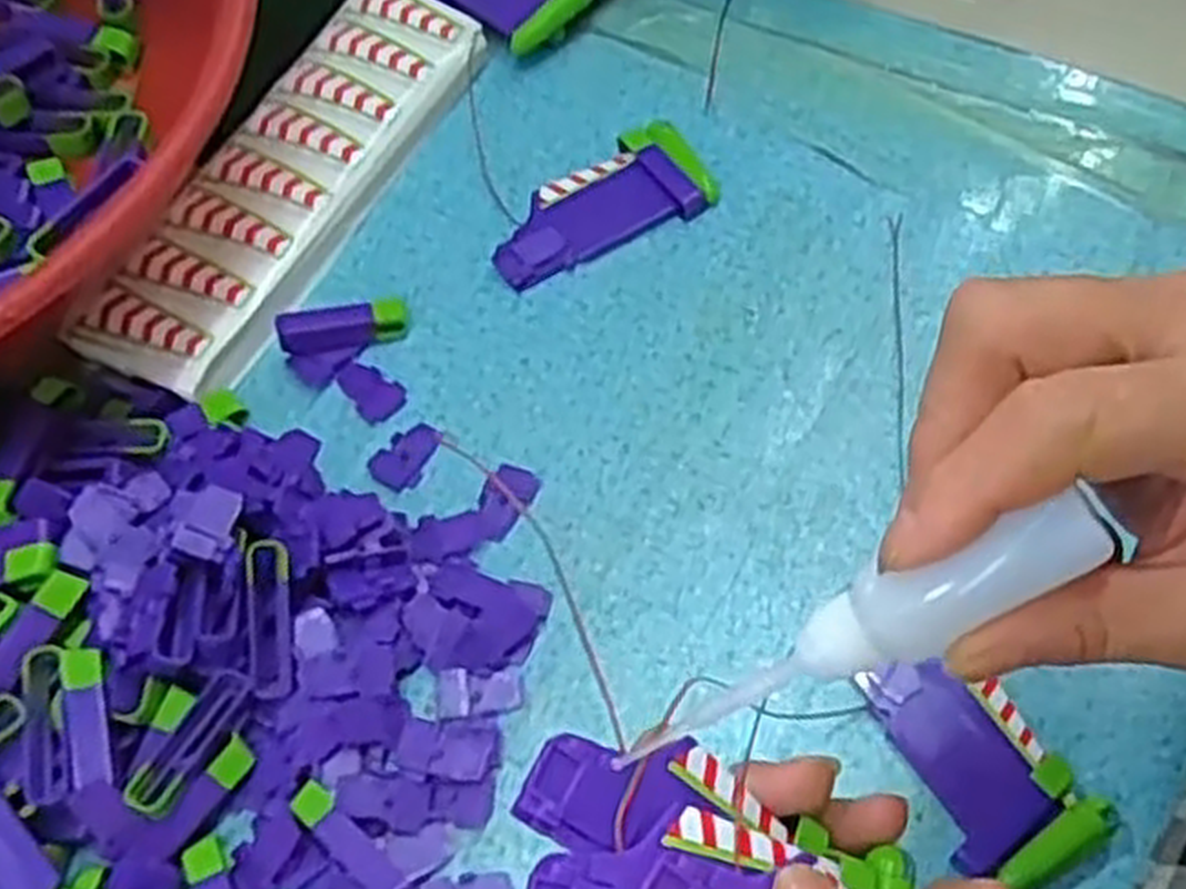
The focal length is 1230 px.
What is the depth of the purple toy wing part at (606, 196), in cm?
47.2
